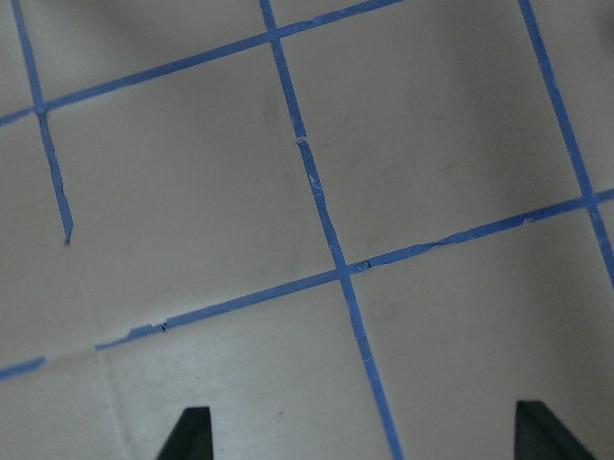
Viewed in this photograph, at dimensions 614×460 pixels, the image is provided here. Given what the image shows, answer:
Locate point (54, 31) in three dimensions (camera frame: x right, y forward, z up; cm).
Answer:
(-25.4, 51.0, 20.0)

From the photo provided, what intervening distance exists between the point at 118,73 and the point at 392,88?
27.0 centimetres

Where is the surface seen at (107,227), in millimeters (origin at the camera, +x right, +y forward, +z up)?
(-195, 495, 2)

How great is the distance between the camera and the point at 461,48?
0.471 metres

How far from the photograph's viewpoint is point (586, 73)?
459mm

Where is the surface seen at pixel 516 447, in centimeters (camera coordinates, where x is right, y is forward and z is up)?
(6.1, 14.2, -6.3)

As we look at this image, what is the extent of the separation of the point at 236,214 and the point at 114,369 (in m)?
0.191

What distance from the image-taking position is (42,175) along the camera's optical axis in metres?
0.504

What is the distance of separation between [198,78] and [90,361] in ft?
0.969

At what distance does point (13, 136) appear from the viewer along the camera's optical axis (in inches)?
20.03

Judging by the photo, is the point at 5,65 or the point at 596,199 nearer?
the point at 596,199

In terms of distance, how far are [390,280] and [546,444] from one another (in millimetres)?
346

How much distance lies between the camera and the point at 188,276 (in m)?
0.485

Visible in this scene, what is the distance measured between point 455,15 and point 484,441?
0.401 metres

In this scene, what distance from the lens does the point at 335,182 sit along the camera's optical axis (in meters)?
0.476

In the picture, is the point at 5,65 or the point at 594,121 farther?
the point at 5,65

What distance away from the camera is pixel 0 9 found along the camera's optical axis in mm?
517

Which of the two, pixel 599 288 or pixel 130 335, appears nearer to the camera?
pixel 599 288

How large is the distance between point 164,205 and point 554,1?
41.9 cm

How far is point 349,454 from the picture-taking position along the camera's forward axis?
1.518ft

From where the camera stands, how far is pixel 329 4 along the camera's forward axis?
1.592ft
